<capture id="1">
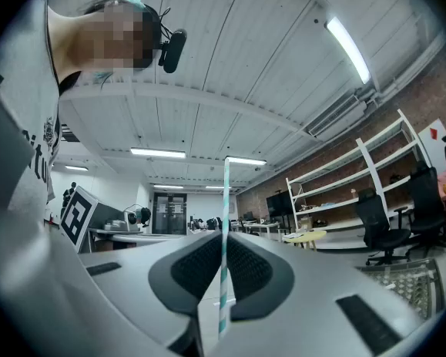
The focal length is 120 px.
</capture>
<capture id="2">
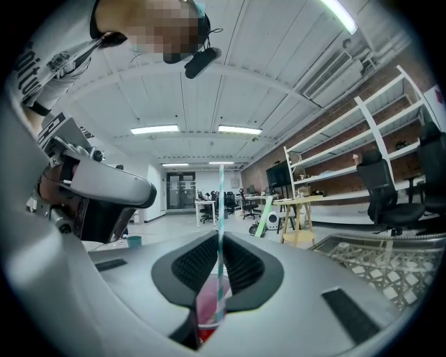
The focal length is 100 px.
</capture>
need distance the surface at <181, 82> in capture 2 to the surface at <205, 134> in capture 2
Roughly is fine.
I get 157 cm.
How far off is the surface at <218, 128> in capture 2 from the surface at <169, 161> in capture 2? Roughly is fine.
Approximately 304 cm.
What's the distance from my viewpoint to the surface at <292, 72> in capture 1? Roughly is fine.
108 cm.
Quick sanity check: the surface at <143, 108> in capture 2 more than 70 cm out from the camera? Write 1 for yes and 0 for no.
1
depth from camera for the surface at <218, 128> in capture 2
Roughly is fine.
226 cm or so.
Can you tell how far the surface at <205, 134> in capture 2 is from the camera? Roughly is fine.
Its depth is about 288 cm.
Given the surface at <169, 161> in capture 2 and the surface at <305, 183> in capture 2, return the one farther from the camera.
The surface at <169, 161> in capture 2 is farther.
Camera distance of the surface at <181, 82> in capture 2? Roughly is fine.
It's roughly 137 cm from the lens.
